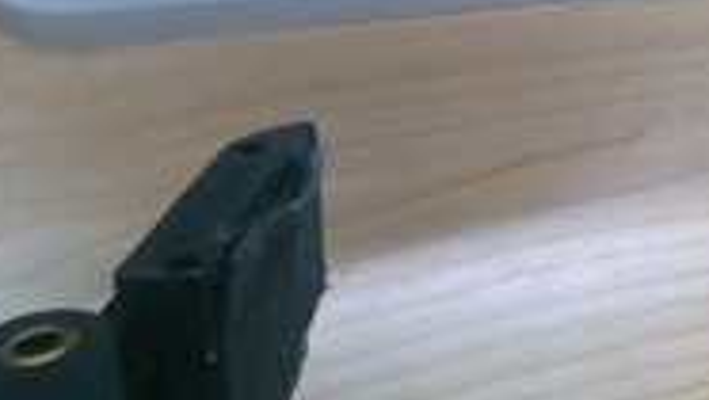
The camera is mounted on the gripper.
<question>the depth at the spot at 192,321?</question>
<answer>Roughly 7.0 cm.</answer>
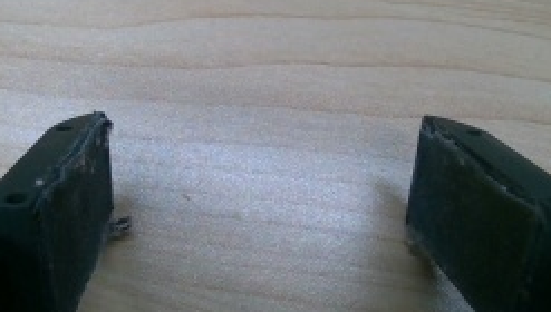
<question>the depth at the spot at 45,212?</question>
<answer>Roughly 6.1 cm.</answer>
